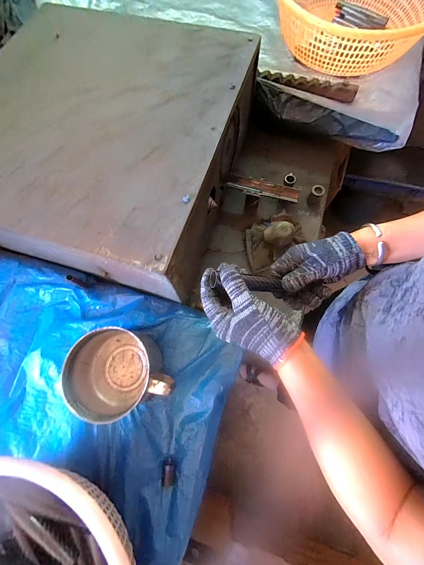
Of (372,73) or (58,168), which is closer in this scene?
(58,168)

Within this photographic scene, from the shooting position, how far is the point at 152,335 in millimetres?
464

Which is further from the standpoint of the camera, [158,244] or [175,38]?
[175,38]

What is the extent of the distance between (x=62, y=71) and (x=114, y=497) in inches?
31.30

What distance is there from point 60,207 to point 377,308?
48.2 centimetres

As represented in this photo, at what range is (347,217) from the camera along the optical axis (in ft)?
4.617

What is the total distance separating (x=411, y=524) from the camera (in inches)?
8.47

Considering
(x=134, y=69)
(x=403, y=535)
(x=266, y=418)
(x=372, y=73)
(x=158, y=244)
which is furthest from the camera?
(x=266, y=418)

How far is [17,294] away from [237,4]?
96.5 cm

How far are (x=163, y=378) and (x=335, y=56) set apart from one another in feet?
2.556

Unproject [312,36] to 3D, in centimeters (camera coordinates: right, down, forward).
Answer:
(22.7, -55.2, 51.3)

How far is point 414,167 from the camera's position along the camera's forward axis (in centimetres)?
117.1

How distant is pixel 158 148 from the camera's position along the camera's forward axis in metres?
0.399

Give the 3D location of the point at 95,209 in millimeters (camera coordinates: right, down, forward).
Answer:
(-183, -116, 369)

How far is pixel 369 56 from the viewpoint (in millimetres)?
510

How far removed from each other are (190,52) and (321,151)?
40.0cm

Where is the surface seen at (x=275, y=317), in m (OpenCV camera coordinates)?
(0.073, 0.039, 0.269)

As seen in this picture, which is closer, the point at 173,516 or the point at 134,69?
the point at 173,516

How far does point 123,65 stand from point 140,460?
2.470 ft

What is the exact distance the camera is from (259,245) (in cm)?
55.6

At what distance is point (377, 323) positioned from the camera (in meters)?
0.277

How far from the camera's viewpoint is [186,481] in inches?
15.99

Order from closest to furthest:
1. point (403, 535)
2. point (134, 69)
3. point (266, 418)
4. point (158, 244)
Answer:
point (403, 535) → point (158, 244) → point (134, 69) → point (266, 418)
